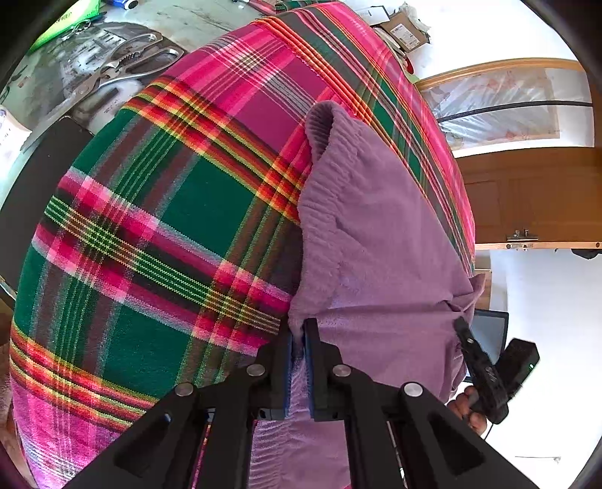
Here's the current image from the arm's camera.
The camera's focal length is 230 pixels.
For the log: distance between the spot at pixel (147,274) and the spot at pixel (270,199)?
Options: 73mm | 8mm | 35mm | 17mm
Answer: 73mm
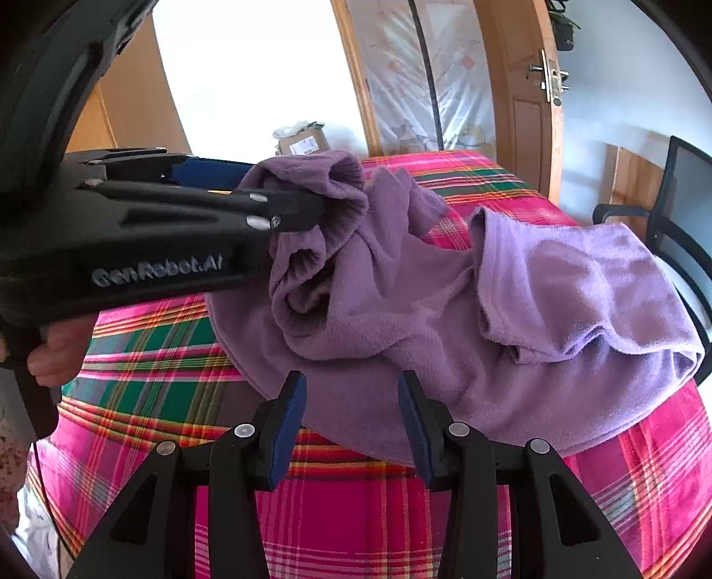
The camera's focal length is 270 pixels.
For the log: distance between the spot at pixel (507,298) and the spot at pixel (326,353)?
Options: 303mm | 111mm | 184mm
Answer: 111mm
